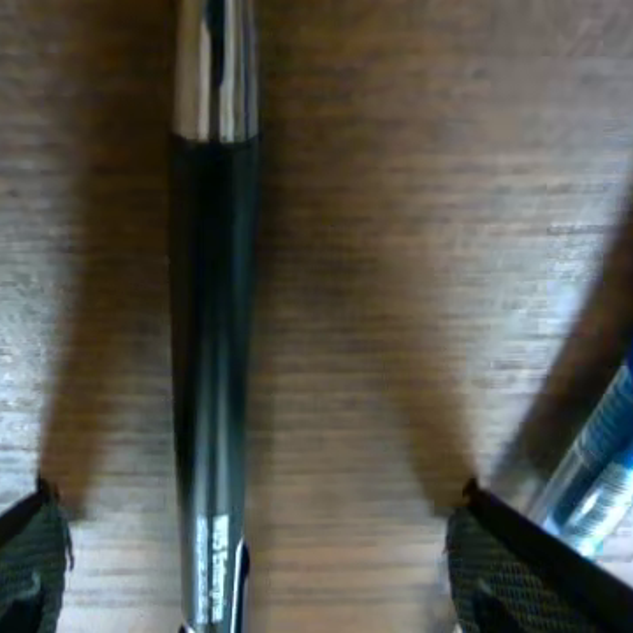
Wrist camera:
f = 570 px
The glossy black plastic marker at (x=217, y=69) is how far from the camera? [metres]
around 0.053 meters
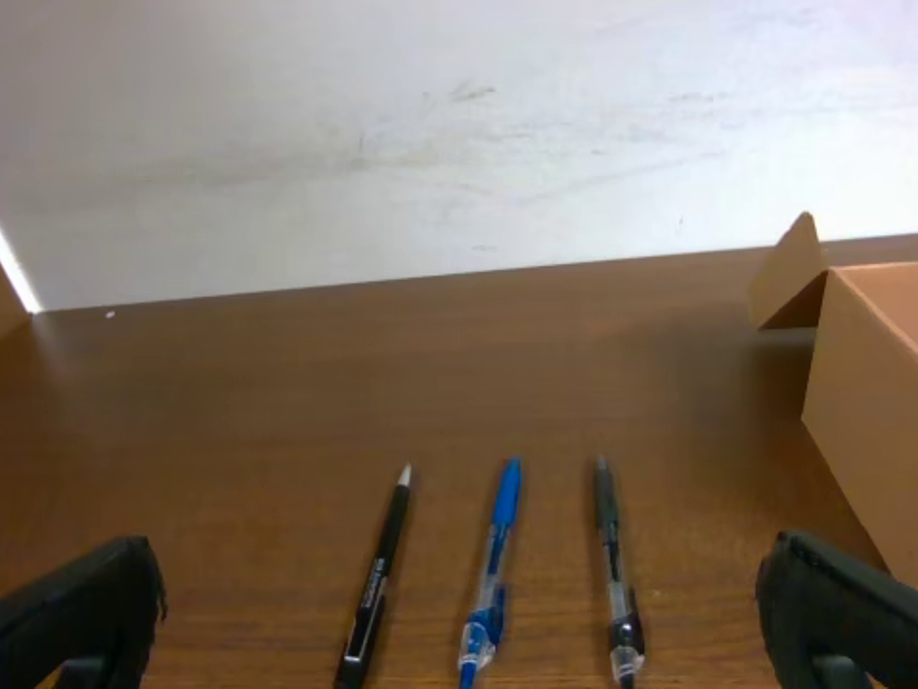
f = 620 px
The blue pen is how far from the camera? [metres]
around 0.271 meters
